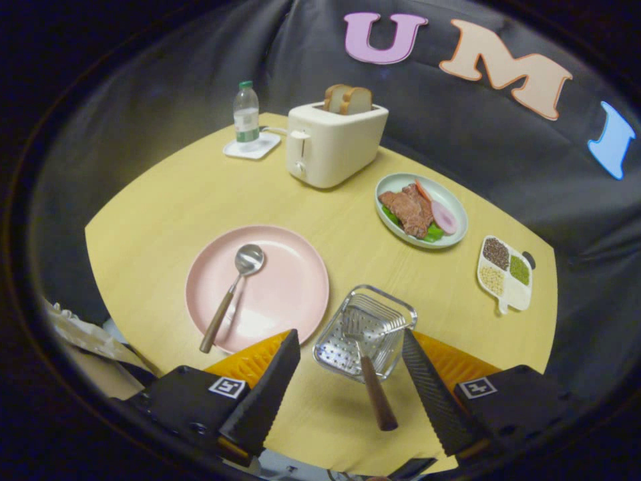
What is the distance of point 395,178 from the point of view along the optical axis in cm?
43.1

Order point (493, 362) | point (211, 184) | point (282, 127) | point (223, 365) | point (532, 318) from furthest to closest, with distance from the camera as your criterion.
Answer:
point (282, 127)
point (211, 184)
point (532, 318)
point (493, 362)
point (223, 365)

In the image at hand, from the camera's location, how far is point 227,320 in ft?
0.891

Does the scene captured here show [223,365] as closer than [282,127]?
Yes

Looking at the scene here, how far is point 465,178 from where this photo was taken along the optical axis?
51.1 cm

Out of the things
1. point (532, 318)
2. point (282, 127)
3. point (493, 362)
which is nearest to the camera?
point (493, 362)

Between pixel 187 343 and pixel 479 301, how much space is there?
48.0 cm

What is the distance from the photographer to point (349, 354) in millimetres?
233

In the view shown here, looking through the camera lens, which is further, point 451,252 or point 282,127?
point 282,127

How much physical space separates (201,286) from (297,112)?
360 millimetres

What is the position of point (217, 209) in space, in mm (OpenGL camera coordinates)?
(-211, 72, -404)

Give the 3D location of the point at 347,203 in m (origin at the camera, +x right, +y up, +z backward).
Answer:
(0.051, 0.083, -0.419)

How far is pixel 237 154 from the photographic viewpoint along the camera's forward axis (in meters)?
0.510

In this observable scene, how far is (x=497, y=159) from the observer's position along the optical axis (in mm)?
394

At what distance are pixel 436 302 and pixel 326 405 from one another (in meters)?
0.240

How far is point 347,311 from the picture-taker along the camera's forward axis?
0.249 m

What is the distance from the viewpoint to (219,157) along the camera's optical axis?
51.8cm

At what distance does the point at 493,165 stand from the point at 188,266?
742mm

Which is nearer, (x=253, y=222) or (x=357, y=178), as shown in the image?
(x=253, y=222)

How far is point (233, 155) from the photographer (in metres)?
0.511

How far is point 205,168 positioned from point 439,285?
611 millimetres

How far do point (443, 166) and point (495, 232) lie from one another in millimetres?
279

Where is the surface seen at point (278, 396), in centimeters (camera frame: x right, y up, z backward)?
(-2.7, -9.2, -8.5)
